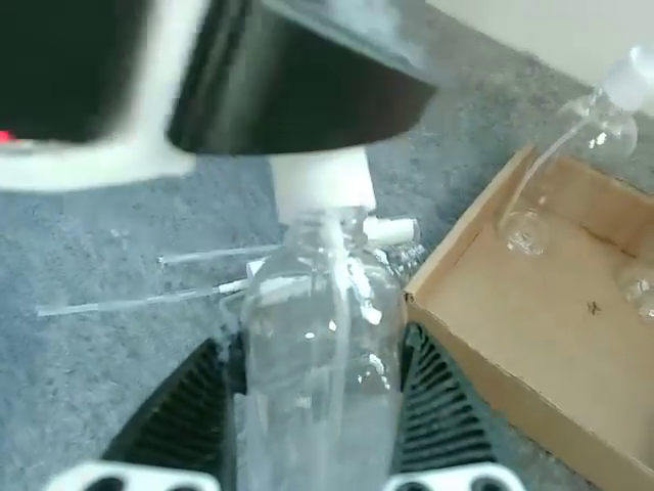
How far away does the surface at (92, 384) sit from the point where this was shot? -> 21.7 centimeters
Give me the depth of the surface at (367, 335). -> 10.9 centimeters
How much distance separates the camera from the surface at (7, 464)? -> 19.3 centimeters
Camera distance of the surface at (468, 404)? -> 9.1 centimeters
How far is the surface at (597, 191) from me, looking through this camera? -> 27.9 centimeters
